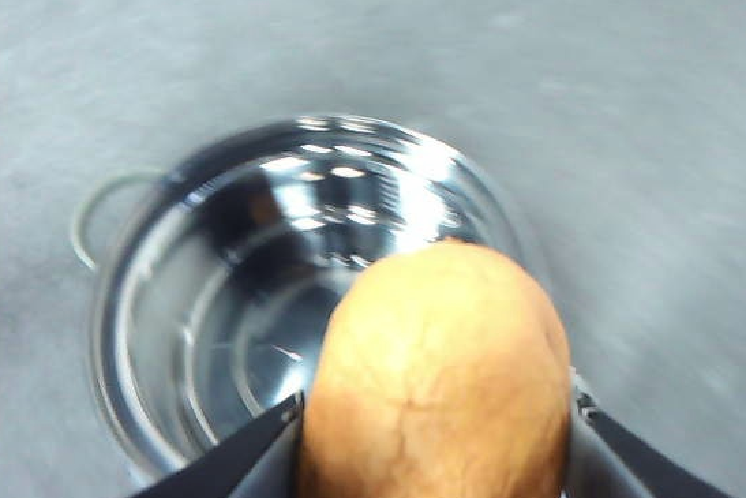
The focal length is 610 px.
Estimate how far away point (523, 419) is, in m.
0.103
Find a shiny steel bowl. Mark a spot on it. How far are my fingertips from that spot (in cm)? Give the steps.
Where the fingertips would meet: pixel (433, 406), depth ≈ 13.4 cm
Shiny steel bowl: pixel (227, 274), depth ≈ 41.3 cm
Forward = object depth - fingertip depth = 41.3 - 13.4 = 27.9 cm
Right of the fingertips ≈ -13.8 cm
Down from the fingertips ≈ -3.4 cm
Total distance = sqrt(forward^2 + right^2 + down^2) = sqrt(27.9^2 + (-13.8)^2 + (-3.4)^2) = 31.3 cm
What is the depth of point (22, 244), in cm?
46.9
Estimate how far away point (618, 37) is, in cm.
56.9
